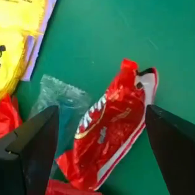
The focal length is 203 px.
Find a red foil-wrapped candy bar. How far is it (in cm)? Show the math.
Pixel: (110, 126)
Edges: (70, 182), (153, 67)
Span in pixels = √((153 − 70)² + (182 − 67)²) = 142 px
True span ≈ 8.7 cm
Distance from the camera = focal length × true span ÷ span in pixels = 203 × 8.7 ÷ 142 = 12.4 cm
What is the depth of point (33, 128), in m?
0.077
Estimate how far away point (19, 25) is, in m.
0.152
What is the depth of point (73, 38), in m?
0.150
